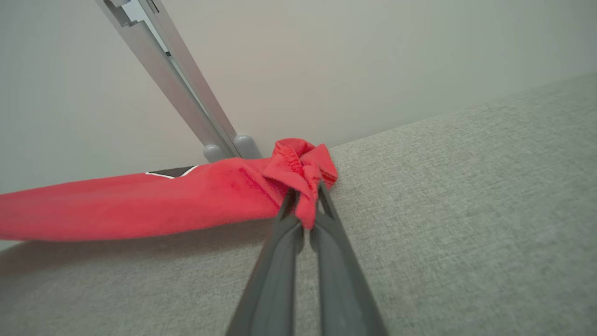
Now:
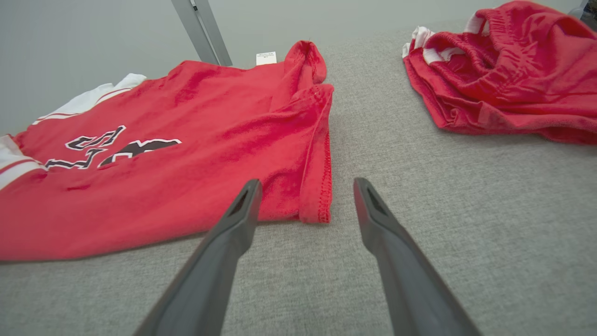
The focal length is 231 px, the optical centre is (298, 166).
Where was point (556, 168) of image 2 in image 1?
out of view
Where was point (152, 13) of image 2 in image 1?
[125, 89]
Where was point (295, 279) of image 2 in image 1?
out of view
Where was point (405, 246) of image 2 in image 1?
on the gripper
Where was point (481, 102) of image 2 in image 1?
out of view
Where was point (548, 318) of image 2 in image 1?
out of view
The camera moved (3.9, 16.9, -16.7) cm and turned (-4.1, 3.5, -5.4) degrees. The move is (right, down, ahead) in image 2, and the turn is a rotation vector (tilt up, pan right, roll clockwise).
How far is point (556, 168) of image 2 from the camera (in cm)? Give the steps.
In image 1: out of view, so can't triangulate
Estimated depth ~ 14.0 cm
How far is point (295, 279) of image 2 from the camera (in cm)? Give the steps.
In image 1: out of view, so can't triangulate
Estimated depth ~ 12.4 cm
